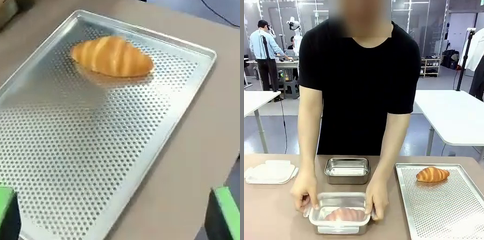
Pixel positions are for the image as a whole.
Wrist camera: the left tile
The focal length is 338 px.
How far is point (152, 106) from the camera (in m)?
0.52
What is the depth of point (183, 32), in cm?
60.2
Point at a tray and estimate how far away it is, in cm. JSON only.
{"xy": [55, 167], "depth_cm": 47.9}
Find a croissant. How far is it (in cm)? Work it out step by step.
Location: (111, 56)
Edges: (71, 56), (150, 56)
Apparent span = 150 - 71 = 79 px
Real span ~ 13.6 cm
Depth = focal length * real span / apparent span = 338 * 13.6 / 79 = 58.2 cm
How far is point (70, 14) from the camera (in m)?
0.69
